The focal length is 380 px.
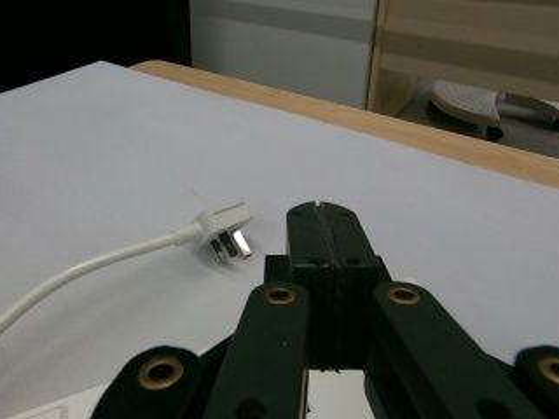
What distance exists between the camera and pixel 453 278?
24.1 cm

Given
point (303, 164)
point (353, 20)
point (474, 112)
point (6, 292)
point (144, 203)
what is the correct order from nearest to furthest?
point (6, 292)
point (144, 203)
point (303, 164)
point (353, 20)
point (474, 112)

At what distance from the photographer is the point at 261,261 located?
0.256 m

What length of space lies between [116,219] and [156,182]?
5.3 centimetres

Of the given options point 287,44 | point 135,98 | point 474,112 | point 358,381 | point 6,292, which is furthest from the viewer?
point 474,112

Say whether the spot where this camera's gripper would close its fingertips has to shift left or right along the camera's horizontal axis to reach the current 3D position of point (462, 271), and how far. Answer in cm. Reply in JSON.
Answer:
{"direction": "right", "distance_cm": 10.9}

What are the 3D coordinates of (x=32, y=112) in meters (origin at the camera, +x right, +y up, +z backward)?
(-0.297, 0.116, -0.456)

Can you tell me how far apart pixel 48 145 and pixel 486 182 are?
424mm

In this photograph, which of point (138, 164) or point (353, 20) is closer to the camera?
point (138, 164)

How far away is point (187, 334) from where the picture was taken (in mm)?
213

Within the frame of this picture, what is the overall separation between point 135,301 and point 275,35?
1.498 meters

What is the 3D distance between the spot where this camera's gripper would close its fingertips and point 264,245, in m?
0.158

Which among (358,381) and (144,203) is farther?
(144,203)

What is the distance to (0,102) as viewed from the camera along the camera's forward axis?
48.2 cm

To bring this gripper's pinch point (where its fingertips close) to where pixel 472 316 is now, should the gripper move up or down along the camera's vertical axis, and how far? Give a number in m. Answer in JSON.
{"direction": "down", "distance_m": 0.056}

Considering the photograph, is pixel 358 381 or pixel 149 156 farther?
pixel 149 156

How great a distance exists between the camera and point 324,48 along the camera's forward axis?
145.3cm

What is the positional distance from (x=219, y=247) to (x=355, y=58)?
1.348 m

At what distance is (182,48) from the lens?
141.7 centimetres

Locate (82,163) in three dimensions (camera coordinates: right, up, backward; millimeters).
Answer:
(-186, 44, -361)

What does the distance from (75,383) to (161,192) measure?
0.165 m

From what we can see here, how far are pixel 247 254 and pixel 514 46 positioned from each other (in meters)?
1.282

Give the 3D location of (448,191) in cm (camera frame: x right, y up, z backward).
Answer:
(14.1, 1.5, -31.4)

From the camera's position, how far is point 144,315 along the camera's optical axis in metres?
0.224

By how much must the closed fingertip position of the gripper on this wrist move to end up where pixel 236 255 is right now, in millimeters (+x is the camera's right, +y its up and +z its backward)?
(-39, -25, -149)

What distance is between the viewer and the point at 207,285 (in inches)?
9.48

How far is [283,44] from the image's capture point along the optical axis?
152.6 cm
